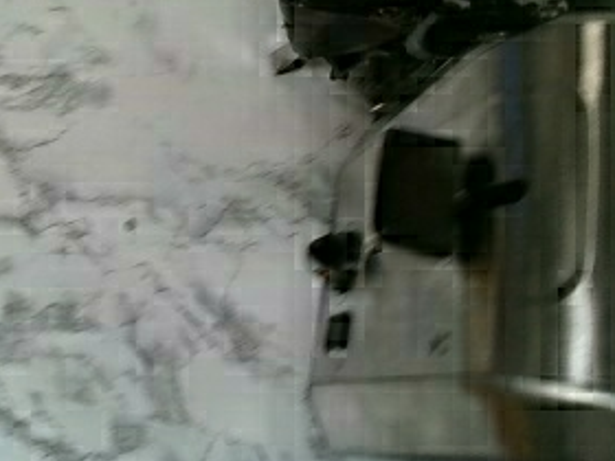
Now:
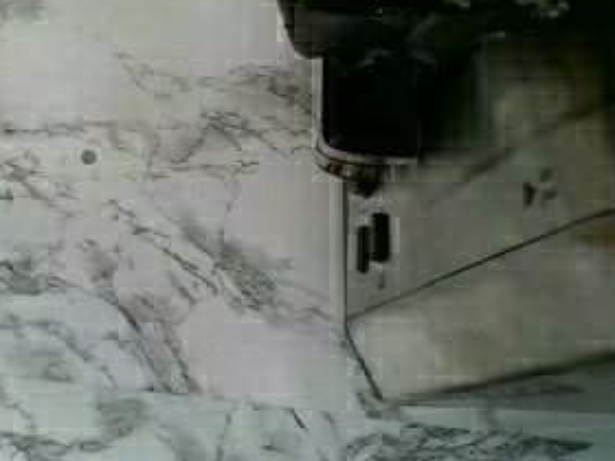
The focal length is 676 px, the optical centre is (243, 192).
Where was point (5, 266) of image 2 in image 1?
[56, 308]
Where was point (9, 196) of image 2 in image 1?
[65, 252]
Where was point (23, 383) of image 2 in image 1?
[58, 401]
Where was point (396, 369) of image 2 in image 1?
[339, 431]
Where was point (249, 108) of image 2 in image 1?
[258, 198]
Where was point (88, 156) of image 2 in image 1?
[128, 225]
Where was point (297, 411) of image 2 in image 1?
[261, 449]
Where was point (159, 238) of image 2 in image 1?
[175, 297]
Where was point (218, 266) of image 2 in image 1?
[218, 325]
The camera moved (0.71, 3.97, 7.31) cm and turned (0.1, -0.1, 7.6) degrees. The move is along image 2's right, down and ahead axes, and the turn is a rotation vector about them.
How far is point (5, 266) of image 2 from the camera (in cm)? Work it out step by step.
In image 1: (56, 308)
Lens distortion: small
Corrected for the turn = (56, 308) rotated by (-0.1, 0.1, -7.6) degrees = (74, 333)
Parallax in x = 74 - 5 = 69 px
Pixels from centre = 74 - 243 = -169 px
Depth = (focal length * move right - pixels from centre * move ahead) / parallax = (676 * 0.71 - (-169) * 7.31) / 69 = (479.96 - (-1235.39)) / 69 = 1715.35 / 69 = 24.9 cm
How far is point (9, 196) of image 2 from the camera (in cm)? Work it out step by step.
In image 1: (65, 252)
Lens distortion: small
Corrected for the turn = (65, 252) rotated by (-0.1, 0.1, -7.6) degrees = (76, 276)
Parallax in y = 276 - 196 = 80 px
Pixels from centre = 276 - 192 = 84 px
Depth = (focal length * move down - pixels from centre * move ahead) / parallax = (676 * 3.97 - 84 * 7.31) / 80 = (2683.72 - 614.04) / 80 = 2069.68 / 80 = 25.9 cm
